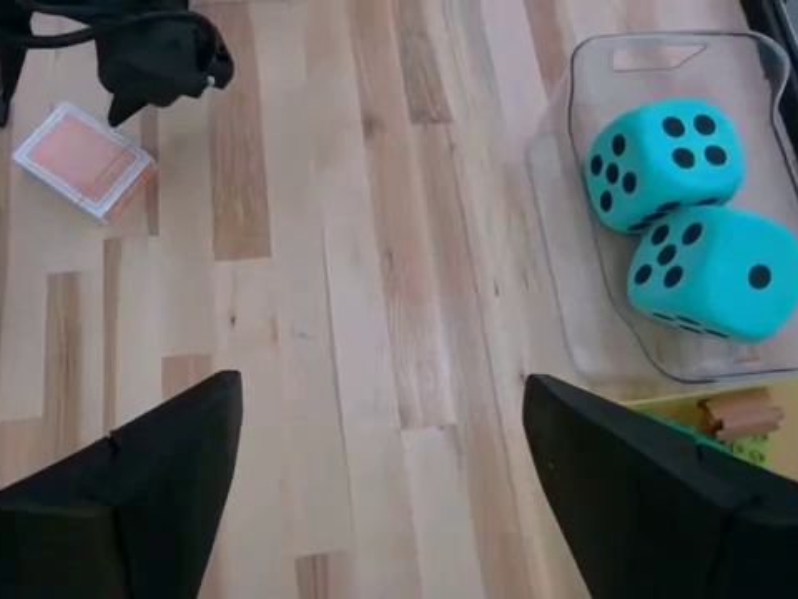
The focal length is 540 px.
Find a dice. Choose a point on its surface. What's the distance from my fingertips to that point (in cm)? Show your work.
Where the fingertips would meet: pixel (387, 396), depth ≈ 10.9 cm
Dice: pixel (664, 160), depth ≈ 39.2 cm
Ahead = object depth − fingertip depth = 39.2 − 10.9 = 28.3 cm
Right of the fingertips ≈ 23.0 cm
Down from the fingertips ≈ -12.3 cm
Straight-line distance = √(ahead² + right² + down²) = √(28.3² + 23.0² + (-12.3)²) = 38.5 cm
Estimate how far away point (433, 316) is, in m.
0.438
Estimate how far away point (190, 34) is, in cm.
32.9
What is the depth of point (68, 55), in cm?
48.1
